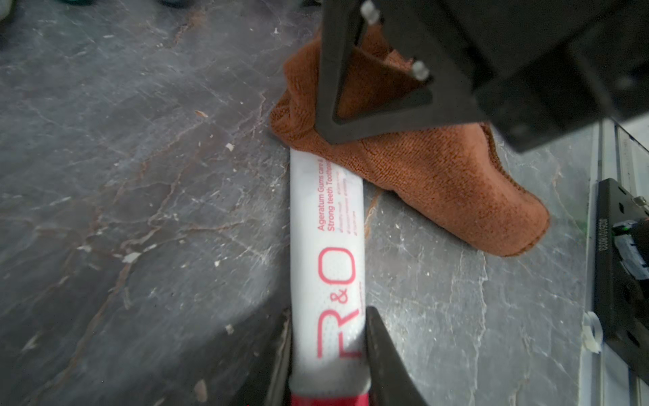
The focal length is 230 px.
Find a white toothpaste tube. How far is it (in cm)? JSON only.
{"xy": [330, 375], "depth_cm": 7.4}
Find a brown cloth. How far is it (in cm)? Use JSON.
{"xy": [440, 166], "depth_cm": 11.2}
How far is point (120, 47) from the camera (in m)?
0.127
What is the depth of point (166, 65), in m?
0.133
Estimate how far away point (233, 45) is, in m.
0.157
